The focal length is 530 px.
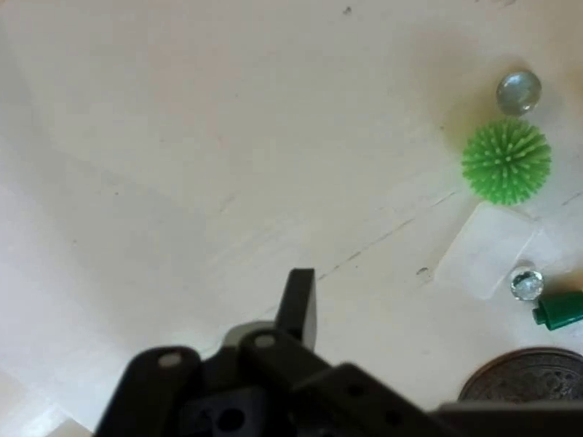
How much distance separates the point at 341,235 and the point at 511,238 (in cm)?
8.8

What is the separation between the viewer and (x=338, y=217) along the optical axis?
26.4 centimetres

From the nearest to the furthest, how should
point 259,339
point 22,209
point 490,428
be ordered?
point 490,428, point 259,339, point 22,209

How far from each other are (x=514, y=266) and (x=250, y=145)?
0.152 meters

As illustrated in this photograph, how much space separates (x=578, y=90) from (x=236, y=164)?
0.520 ft

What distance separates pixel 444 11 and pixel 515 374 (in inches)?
8.34

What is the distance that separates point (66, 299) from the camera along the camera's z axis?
11.78 inches

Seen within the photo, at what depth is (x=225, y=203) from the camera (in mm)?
264

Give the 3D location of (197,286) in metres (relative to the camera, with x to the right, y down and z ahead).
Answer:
(-0.048, 0.036, 0.290)

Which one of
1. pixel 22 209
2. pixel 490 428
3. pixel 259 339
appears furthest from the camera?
pixel 22 209

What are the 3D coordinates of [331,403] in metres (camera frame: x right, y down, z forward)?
(0.007, 0.031, 0.088)

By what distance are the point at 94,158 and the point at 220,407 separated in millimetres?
174

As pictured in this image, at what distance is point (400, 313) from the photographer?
11.51 inches

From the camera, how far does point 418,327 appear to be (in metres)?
0.297

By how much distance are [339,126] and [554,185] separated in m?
0.110

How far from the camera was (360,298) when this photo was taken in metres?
0.288

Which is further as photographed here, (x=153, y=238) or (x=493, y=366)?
(x=493, y=366)

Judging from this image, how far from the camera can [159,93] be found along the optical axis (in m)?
0.239

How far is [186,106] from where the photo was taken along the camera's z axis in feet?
0.791

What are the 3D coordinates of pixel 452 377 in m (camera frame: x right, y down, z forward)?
(0.098, 0.097, 0.315)

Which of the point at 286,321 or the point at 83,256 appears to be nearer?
the point at 286,321

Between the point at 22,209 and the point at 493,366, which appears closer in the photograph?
the point at 22,209

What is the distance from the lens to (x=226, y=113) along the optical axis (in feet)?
0.791
